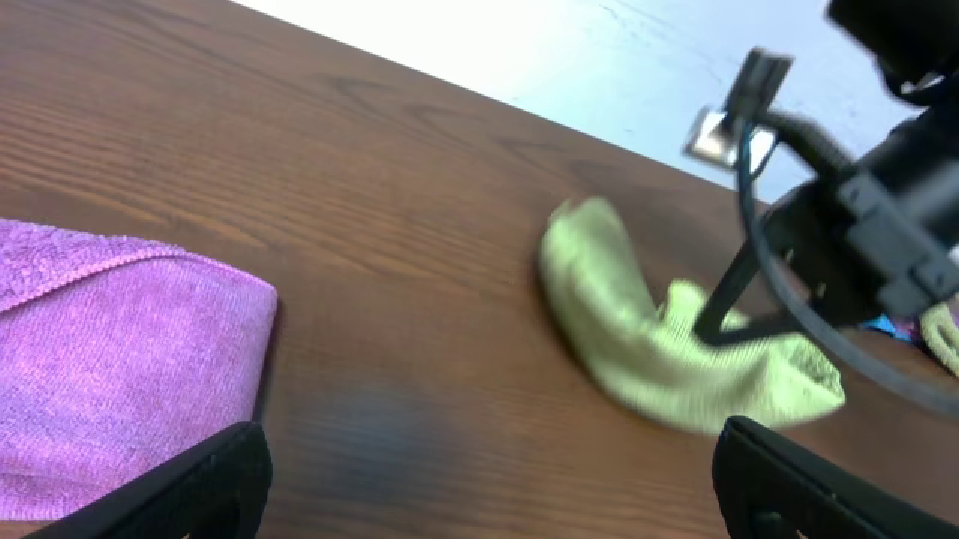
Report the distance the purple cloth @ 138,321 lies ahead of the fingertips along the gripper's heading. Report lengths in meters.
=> About 0.119 m, forward only.
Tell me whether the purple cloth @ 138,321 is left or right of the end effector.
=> Left for the purple cloth @ 138,321.
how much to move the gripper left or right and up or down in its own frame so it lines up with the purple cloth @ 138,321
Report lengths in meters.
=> Move the gripper 0.159 m to the left and 0.047 m down.
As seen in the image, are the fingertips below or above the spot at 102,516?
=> In the image, the fingertips are above the spot at 102,516.
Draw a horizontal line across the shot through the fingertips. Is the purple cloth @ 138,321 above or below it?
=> In the shot, the purple cloth @ 138,321 is above the fingertips.
